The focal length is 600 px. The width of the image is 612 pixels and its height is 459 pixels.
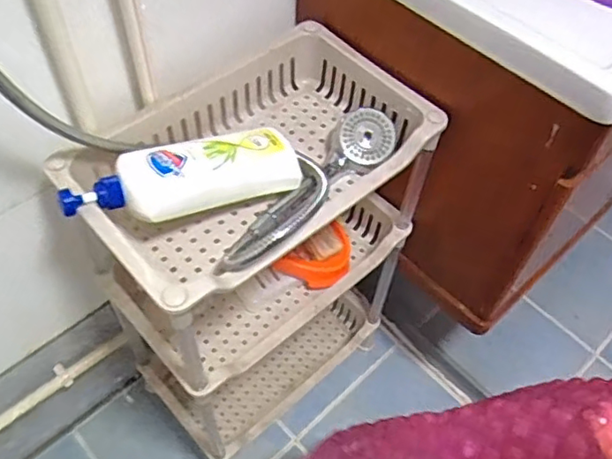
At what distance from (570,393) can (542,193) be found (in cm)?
27.1

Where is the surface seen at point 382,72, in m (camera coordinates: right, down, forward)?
(0.098, -0.201, 0.766)

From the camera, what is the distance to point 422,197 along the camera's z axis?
0.852m

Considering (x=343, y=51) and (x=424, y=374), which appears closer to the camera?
(x=343, y=51)

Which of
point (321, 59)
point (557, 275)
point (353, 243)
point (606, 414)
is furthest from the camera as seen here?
point (557, 275)

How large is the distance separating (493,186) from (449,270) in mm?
211

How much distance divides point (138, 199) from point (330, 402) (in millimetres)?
744

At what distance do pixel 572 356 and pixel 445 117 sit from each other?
801mm

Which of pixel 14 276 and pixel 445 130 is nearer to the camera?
pixel 445 130

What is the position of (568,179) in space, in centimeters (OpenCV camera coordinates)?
(29.5, -5.6, 67.2)

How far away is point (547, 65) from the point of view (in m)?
0.575

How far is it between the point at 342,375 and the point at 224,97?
67.6cm

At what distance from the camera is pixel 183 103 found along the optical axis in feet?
2.392

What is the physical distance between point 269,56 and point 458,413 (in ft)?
1.667

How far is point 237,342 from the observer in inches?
34.22

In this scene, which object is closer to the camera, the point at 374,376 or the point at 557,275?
the point at 374,376

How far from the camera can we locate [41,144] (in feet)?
2.232

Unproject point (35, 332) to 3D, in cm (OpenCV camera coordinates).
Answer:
(-40.8, 15.5, 90.4)

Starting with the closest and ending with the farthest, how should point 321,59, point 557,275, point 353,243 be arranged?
1. point 321,59
2. point 353,243
3. point 557,275

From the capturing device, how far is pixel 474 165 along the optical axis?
0.722 metres

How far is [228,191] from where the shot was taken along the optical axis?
674 mm

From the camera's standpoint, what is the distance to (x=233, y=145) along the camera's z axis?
0.687m

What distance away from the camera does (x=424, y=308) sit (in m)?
1.381
